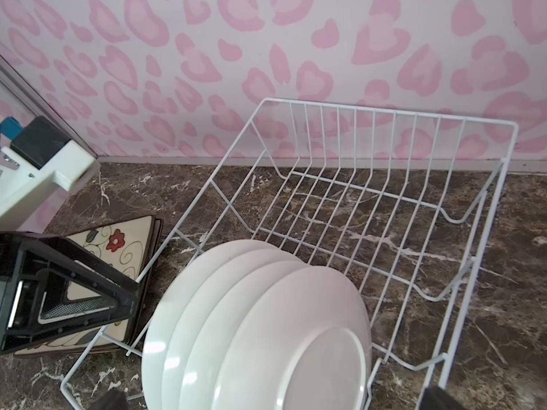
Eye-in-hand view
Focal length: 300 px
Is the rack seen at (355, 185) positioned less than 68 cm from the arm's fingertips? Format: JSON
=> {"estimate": true}
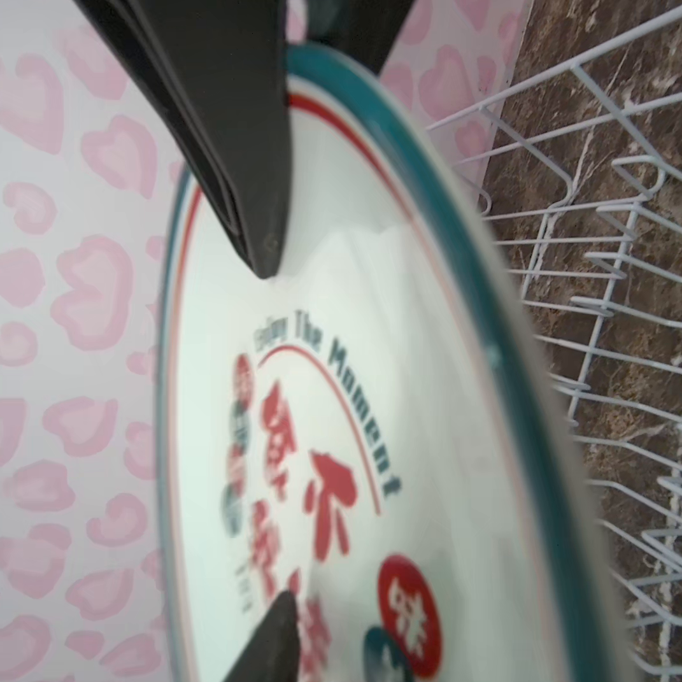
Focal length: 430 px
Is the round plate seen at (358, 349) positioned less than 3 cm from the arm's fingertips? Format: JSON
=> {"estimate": false}
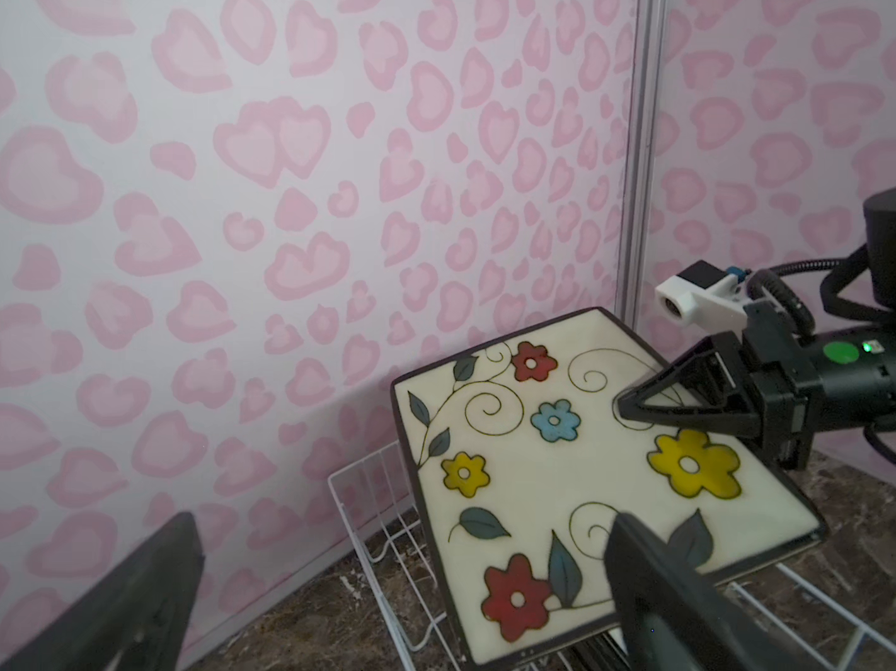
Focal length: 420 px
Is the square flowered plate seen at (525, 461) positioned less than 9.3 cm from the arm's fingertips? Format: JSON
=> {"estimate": false}
